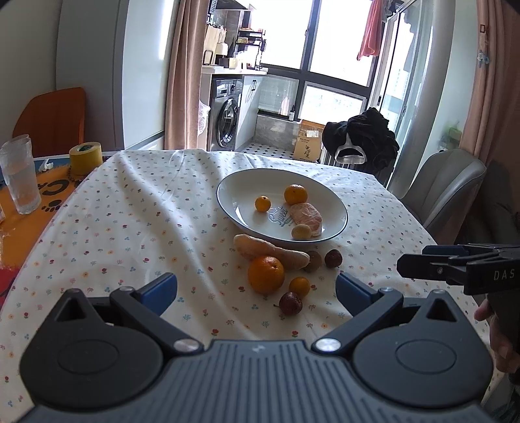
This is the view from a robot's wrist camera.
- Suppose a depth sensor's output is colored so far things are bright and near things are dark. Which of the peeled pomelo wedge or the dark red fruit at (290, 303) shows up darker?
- The dark red fruit.
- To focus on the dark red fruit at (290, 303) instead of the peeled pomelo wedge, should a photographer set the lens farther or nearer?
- Nearer.
